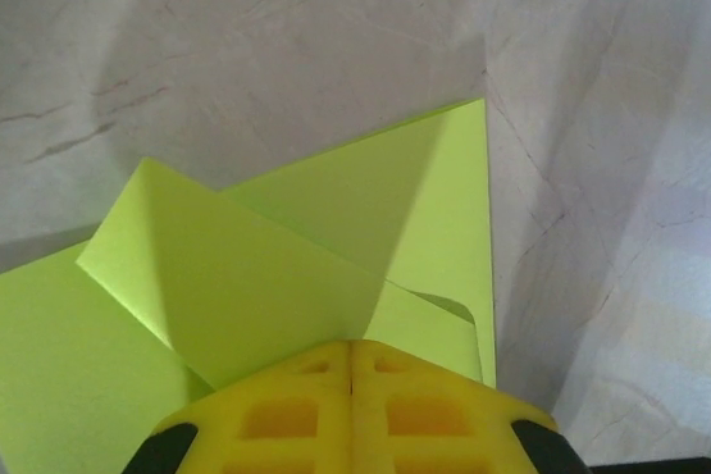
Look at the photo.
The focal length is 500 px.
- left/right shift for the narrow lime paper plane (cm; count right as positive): 0.2
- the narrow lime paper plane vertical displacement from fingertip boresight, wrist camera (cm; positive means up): 2.2
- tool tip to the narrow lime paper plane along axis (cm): 0.9
